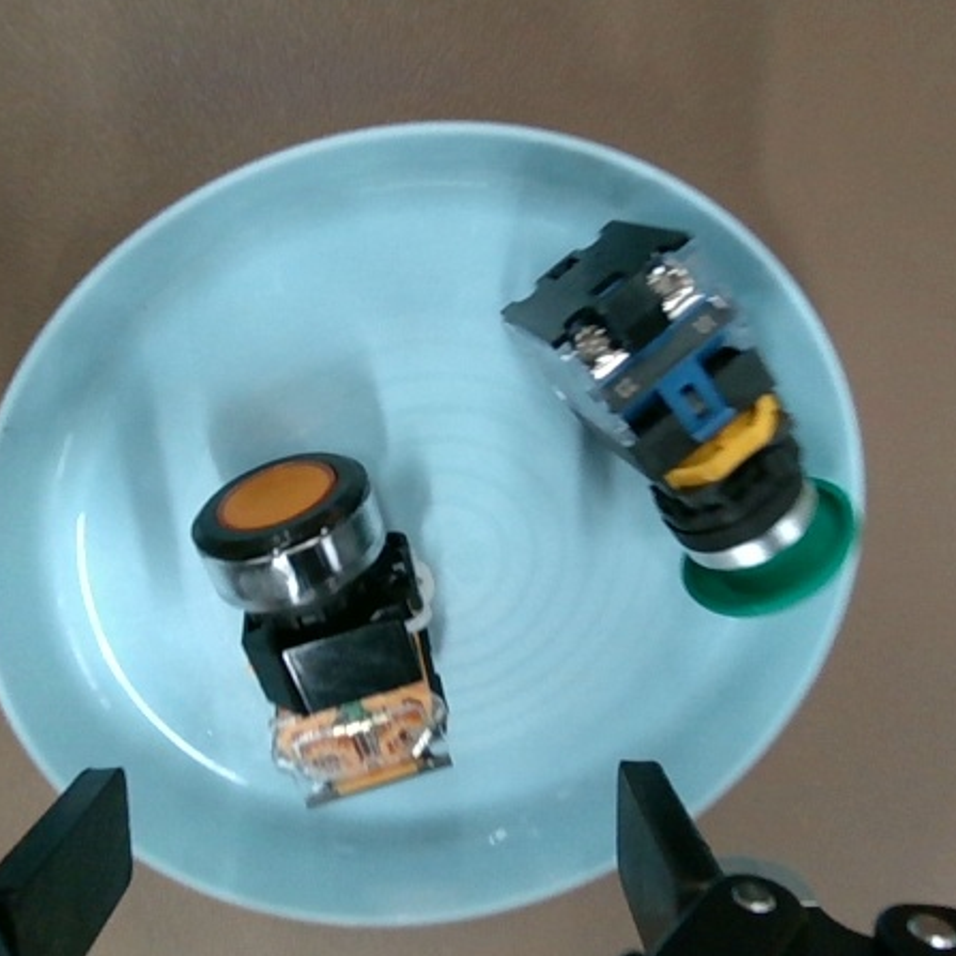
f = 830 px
Query: is the gripper right of the pale blue plate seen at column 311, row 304
True or false?
Result: True
Query: Along the approach vector, what's the offset from the TCP to the pale blue plate? Tell me briefly.
Result: Roughly 7 millimeters ahead of the tips.
Query: Up or down from the gripper's aim in the wrist cam: how far to the pale blue plate? Tell me briefly.
Result: 94 millimeters up in the tool frame.
